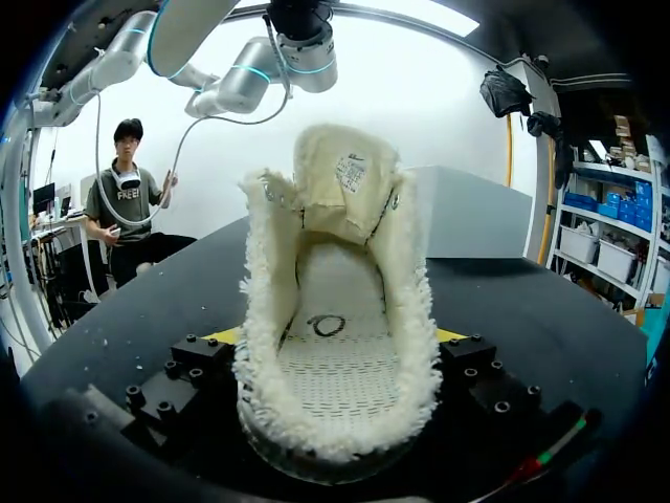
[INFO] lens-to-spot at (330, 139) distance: 15.7 cm
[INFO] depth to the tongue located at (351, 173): 16.3 cm
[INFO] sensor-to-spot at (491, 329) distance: 14.0 cm
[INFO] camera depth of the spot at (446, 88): 115.8 cm
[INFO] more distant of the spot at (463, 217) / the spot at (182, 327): The spot at (463, 217)
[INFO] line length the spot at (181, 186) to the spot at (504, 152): 260.1 cm
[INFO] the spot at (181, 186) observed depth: 139.7 cm
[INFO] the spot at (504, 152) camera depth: 125.1 cm
